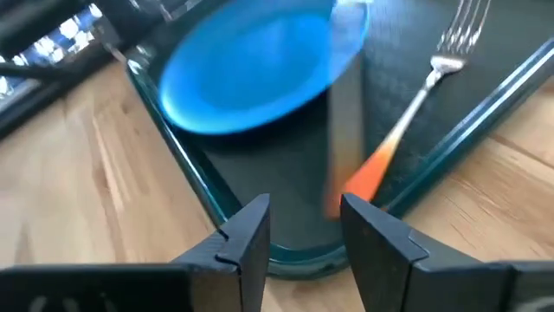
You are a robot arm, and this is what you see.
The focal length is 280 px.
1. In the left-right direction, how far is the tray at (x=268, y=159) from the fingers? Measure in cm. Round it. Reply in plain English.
2 centimetres left.
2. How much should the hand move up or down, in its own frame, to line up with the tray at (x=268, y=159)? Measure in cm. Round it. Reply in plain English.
The gripper's vertical error to the tray at (x=268, y=159), expressed in its own frame, is 3 centimetres down.
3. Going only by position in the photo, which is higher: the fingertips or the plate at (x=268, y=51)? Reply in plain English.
The plate at (x=268, y=51) is higher in the photo.
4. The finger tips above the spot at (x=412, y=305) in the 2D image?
Yes.
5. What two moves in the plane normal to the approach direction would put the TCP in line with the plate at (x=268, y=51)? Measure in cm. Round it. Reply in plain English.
3 centimetres left and 6 centimetres up should do it.
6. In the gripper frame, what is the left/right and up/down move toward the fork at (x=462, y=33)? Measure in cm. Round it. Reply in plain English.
Shift 15 centimetres right and 7 centimetres up.
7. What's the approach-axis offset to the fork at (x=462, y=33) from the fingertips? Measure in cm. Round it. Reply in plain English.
That'd be 17 centimetres.
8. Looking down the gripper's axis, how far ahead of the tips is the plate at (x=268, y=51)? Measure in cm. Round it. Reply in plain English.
The plate at (x=268, y=51) is 25 centimetres ahead.
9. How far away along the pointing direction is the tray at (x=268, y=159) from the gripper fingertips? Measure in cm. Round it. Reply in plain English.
13 centimetres from the fingertips.
